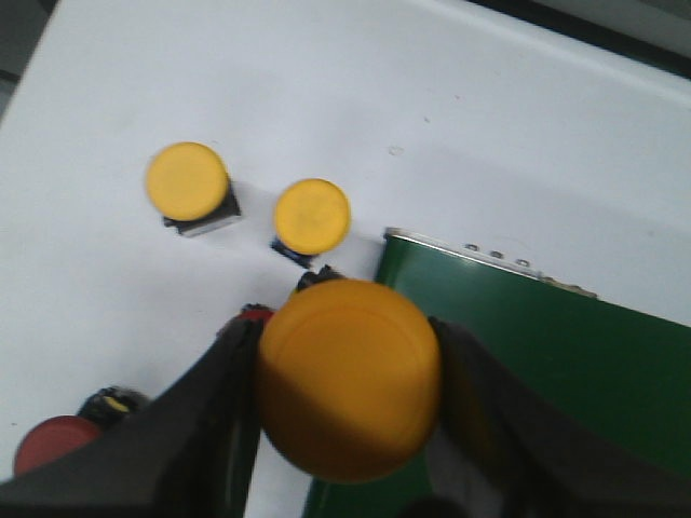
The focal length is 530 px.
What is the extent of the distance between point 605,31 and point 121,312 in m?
0.366

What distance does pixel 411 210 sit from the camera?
0.338 meters

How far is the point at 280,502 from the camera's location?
30.5cm

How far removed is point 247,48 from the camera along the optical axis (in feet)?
1.126

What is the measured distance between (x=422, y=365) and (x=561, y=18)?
0.343m

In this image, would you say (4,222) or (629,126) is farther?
(629,126)

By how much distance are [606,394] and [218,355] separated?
234mm

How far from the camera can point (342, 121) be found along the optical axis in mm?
342

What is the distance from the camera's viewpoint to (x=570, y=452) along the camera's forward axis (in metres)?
0.071

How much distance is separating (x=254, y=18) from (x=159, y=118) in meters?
0.090

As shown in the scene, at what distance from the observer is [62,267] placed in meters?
0.308

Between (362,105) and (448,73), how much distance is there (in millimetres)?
64

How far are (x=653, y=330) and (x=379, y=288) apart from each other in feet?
0.729

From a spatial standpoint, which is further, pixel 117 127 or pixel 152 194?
pixel 117 127

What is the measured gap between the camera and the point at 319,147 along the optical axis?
338mm

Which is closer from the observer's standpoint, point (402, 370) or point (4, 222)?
point (402, 370)

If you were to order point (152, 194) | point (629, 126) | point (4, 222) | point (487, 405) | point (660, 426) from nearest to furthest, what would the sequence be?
point (487, 405), point (152, 194), point (660, 426), point (4, 222), point (629, 126)

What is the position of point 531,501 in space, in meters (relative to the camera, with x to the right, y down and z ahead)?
(0.024, 0.035, 0.070)

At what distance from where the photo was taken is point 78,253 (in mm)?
310

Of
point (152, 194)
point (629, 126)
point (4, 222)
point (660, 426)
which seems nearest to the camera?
point (152, 194)

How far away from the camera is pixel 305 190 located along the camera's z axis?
258mm

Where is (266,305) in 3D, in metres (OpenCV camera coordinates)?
(-0.048, 0.043, 0.318)

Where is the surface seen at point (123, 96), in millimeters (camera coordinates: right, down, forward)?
(-137, -85, 328)
